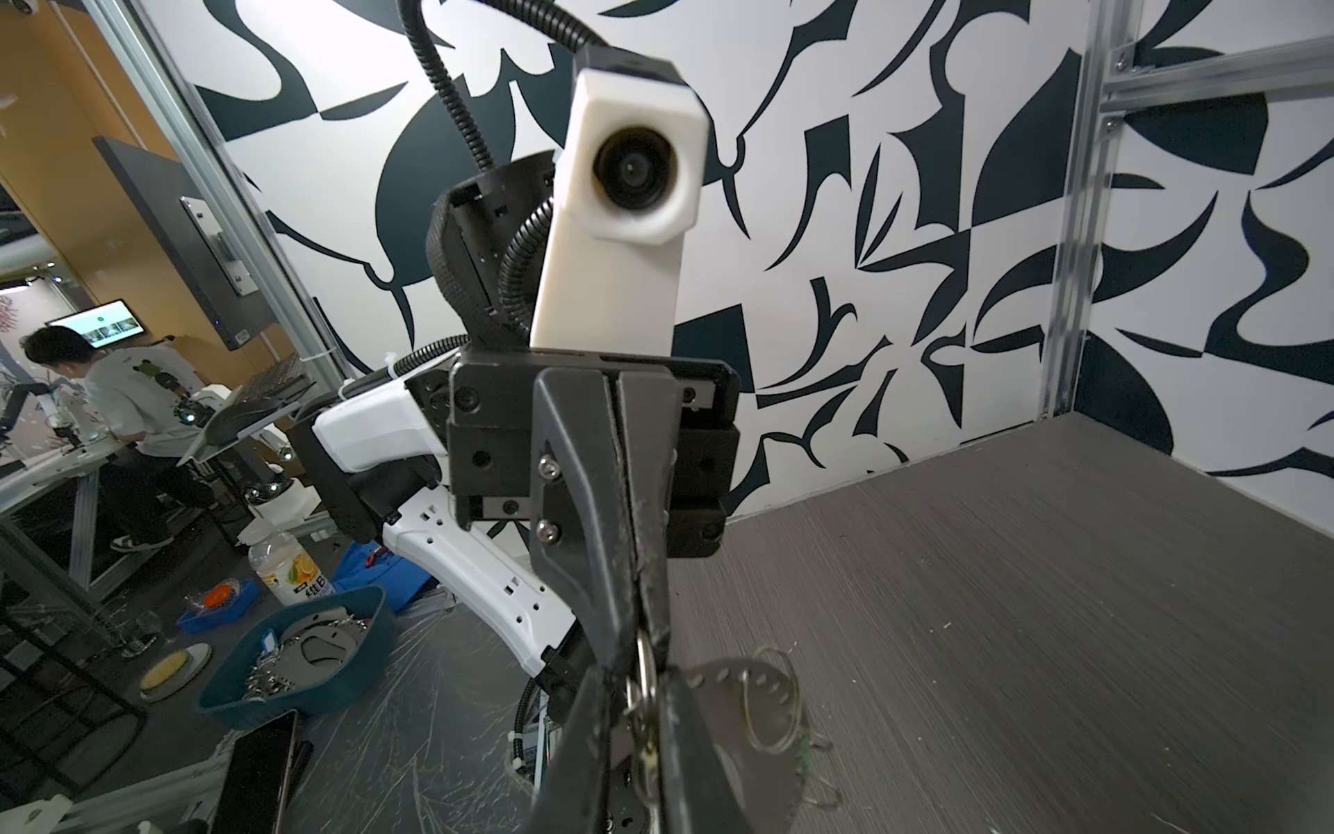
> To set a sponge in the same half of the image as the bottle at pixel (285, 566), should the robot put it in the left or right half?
Left.
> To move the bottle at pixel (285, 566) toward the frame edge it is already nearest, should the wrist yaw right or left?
Right.
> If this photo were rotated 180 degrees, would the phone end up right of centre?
Yes.
